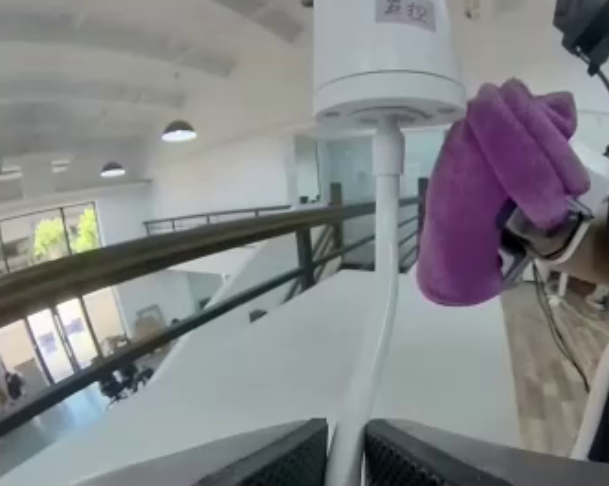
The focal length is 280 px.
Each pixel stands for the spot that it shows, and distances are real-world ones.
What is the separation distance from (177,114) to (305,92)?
11.684 feet

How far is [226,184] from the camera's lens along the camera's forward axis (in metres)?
6.145

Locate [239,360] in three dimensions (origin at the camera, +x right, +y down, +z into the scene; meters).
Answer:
(-0.147, 0.252, 0.568)

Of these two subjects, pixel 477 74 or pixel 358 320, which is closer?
pixel 358 320

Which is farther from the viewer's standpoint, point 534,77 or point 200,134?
point 200,134

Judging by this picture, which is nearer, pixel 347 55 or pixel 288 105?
pixel 347 55

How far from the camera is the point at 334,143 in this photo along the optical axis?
6.405 meters

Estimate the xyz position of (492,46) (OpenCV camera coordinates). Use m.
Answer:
(2.386, -2.759, 2.886)

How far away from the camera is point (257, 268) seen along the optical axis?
3.170 m

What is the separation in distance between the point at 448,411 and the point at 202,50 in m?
5.815

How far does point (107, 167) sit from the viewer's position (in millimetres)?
5981

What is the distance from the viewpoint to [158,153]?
23.274ft

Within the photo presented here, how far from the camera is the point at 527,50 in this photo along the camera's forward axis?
2.631m

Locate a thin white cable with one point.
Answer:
[347,466]

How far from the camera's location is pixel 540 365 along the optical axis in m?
1.332

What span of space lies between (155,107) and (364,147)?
4.543 m

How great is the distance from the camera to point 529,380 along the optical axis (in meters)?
1.238

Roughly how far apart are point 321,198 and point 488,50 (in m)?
4.366
